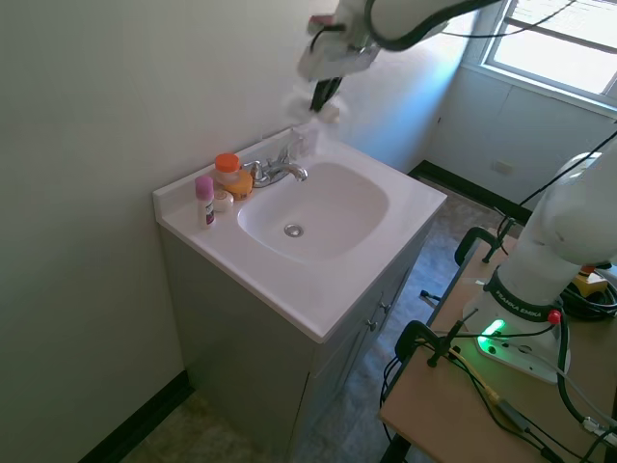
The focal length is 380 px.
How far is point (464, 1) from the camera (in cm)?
47.0
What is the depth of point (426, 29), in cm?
50.4
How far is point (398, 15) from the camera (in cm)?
49.9
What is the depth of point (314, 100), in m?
0.762
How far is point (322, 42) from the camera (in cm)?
62.9
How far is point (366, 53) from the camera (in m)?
0.739
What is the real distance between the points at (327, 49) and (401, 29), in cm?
15.7
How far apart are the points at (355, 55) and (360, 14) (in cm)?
13.7
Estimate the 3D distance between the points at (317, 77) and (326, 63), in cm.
2.8
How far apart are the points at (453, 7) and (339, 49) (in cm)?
22.2
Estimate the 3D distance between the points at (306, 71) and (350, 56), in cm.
9.3
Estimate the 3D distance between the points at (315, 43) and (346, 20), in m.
0.064
